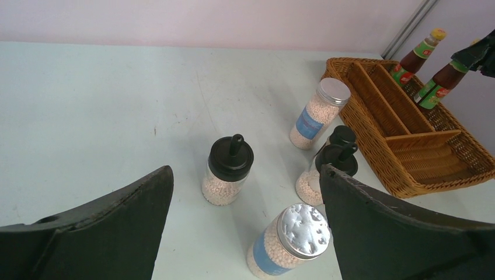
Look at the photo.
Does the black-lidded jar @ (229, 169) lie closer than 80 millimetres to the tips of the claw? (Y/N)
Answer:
N.
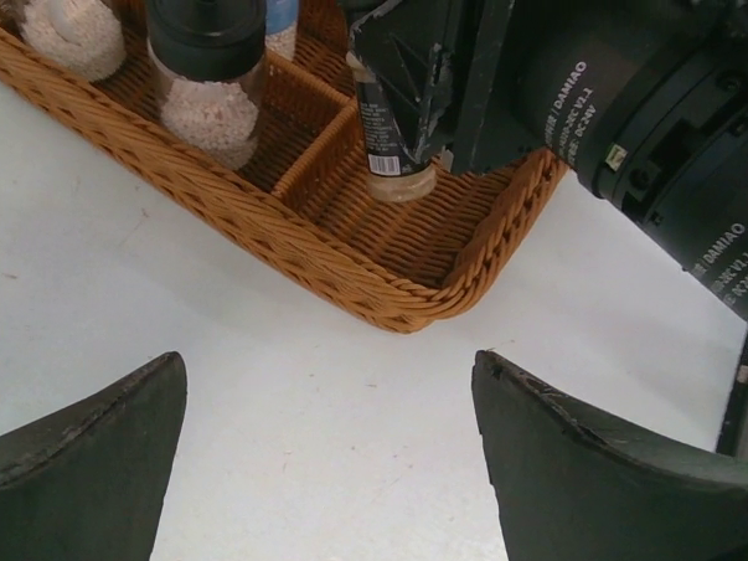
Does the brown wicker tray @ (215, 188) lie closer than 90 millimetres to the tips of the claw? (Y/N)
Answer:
N.
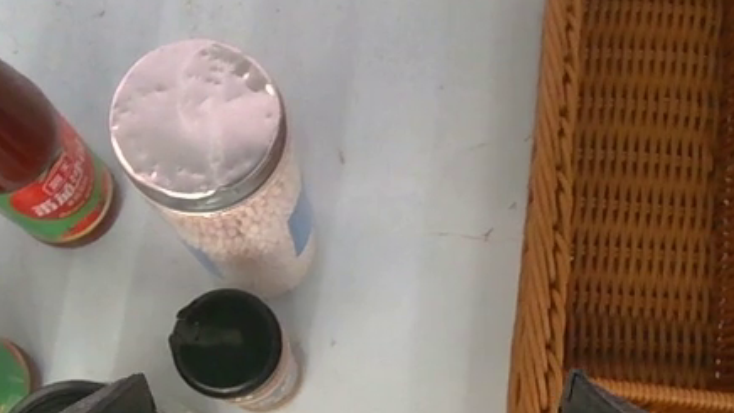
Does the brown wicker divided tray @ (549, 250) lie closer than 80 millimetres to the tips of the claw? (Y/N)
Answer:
N.
